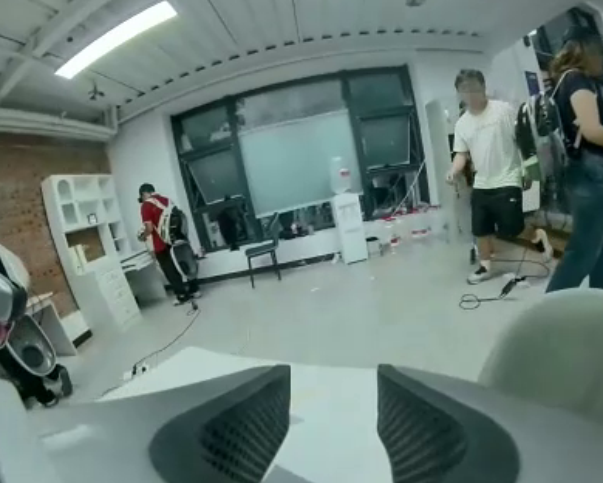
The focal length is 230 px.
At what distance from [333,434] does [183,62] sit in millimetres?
3567

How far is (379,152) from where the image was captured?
316.5cm

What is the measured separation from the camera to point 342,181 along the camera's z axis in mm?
2693

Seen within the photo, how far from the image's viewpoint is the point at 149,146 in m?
3.012

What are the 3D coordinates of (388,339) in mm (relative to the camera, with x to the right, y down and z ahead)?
(542, 620, 1333)

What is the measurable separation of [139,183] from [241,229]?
1685mm

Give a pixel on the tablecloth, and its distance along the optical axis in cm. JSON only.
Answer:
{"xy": [330, 451], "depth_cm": 18.1}

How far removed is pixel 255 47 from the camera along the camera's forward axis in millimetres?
2451

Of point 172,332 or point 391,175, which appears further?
point 391,175

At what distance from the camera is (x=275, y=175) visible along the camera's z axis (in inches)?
130.53

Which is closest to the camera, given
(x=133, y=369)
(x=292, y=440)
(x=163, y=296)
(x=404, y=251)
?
(x=292, y=440)

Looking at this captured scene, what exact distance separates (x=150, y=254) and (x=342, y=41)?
3616 mm

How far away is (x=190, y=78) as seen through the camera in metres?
2.701

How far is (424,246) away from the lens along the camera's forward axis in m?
2.721

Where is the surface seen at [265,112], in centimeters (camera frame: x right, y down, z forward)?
(-54.5, -184.5, 314.1)

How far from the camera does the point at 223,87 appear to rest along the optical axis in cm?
283.4

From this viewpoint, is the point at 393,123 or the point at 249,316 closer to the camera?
the point at 249,316

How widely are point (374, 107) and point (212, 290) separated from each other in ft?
11.138
